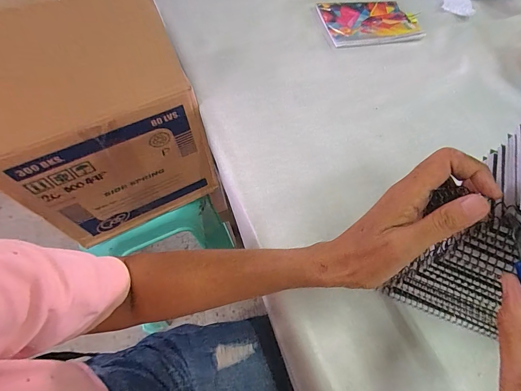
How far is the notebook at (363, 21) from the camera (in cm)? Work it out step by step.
Edges: (323, 25), (418, 22)
Real span ≈ 20.9 cm
Apparent span = √((418 - 323)² + (25 - 22)²) = 95 px
Focal length ≈ 310 px
Depth = focal length · real span / apparent span = 310 · 20.9 / 95 = 68.2 cm
